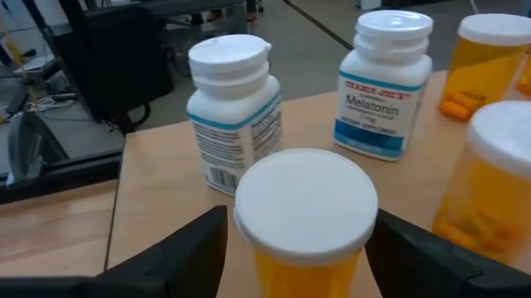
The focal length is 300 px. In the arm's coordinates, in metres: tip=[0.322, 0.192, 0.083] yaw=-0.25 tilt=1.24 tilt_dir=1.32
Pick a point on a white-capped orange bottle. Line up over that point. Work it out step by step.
White-capped orange bottle: at (306, 232)
Spot straight below the gripper: (298, 221)
Gap right in the picture ≈ 0.000 m
Gap up in the picture ≈ -0.017 m
Picture right, in the arm's axes = (cos(yaw), sin(yaw)) = (cos(-0.25), sin(-0.25)) = (0.969, -0.247)
Picture up, in the arm's axes = (-sin(yaw), cos(yaw)) = (0.247, 0.969)
Move = gap right · picture right + gap up · picture up = 0.000 · (0.969, -0.247) + (-0.017) · (0.247, 0.969) = (-0.004, -0.016) m
Target = tip + move = (0.322, 0.192) + (-0.004, -0.016) = (0.318, 0.176) m
Distance to move = √((-0.004)² + (-0.016)²) = 0.016 m
Already lined up (within 0.02 m)? 0.016 < 0.02, so yes
